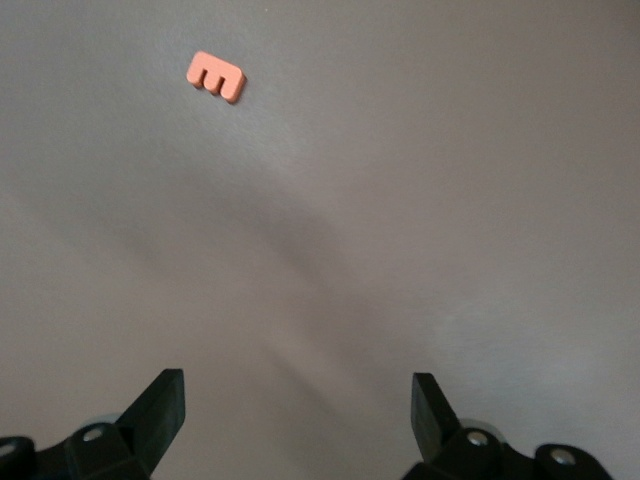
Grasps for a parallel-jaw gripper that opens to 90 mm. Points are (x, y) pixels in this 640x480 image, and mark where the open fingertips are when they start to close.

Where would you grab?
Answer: [[203, 110], [231, 47]]

